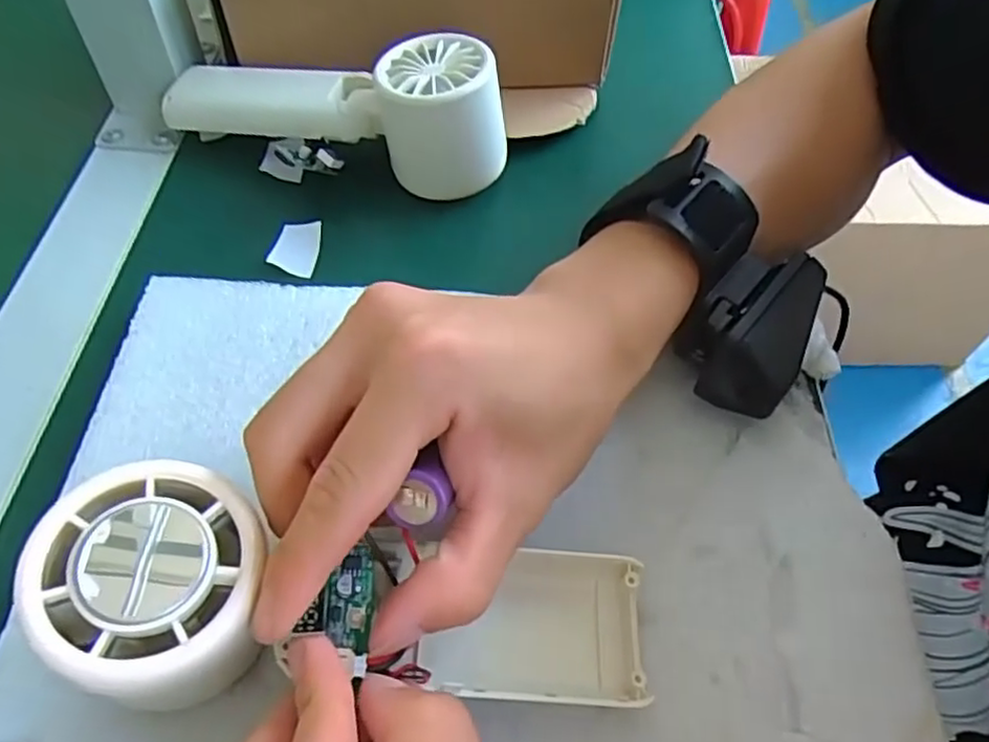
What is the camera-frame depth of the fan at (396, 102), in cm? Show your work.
Opposite edges: (167, 124), (498, 79)
True span across the line of sight ≈ 16.0 cm
Span in the image = √((498 − 167)² + (124 − 79)²) = 334 px
Focal length ≈ 700 px
Distance = focal length × true span / span in the image = 700 × 16.0 / 334 = 33.5 cm
